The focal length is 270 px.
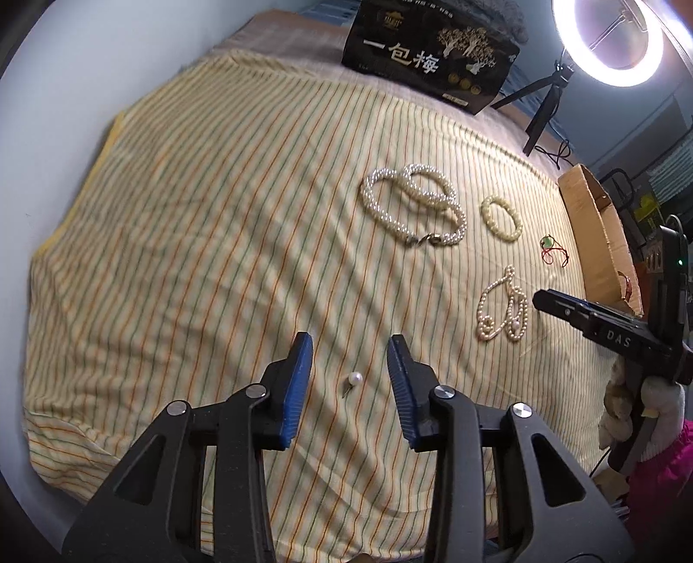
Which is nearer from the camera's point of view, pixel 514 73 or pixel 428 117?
pixel 428 117

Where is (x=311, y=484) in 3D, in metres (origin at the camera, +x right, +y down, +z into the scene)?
(-0.023, 0.133, 0.129)

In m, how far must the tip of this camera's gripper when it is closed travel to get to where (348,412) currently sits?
0.059

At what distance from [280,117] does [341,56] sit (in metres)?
0.208

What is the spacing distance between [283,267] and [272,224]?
0.109 feet

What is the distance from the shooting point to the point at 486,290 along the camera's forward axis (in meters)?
0.216

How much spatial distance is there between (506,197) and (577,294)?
17.3 cm

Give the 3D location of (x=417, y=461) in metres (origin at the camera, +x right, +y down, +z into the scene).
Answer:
(0.051, 0.135, 0.152)

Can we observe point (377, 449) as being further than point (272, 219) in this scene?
No

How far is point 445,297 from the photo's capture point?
20.1cm

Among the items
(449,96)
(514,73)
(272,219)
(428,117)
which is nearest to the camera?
(272,219)

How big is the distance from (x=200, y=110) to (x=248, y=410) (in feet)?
0.863

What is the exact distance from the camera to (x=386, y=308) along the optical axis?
0.605ft

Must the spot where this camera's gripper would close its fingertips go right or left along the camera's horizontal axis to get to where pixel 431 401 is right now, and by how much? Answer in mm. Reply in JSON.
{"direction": "right", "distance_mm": 26}

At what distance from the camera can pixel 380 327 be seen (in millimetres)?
179

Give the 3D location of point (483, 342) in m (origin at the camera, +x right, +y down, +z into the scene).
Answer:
(0.114, 0.058, 0.199)

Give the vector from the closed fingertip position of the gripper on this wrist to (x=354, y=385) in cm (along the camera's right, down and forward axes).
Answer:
(0.5, 3.6, 2.9)

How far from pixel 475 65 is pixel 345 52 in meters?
0.190

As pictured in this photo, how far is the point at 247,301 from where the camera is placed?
15.9cm

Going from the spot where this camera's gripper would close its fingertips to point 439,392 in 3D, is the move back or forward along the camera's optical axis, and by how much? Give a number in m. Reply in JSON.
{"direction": "back", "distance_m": 0.057}

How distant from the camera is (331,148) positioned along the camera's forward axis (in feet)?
0.720

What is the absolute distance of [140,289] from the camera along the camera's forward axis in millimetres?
139

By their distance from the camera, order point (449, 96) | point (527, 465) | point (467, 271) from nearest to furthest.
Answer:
point (527, 465)
point (467, 271)
point (449, 96)

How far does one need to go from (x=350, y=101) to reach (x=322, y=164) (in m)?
0.111

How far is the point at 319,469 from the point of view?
0.442 feet

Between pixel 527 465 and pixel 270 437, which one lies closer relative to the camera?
pixel 527 465

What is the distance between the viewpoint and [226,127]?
7.72 inches
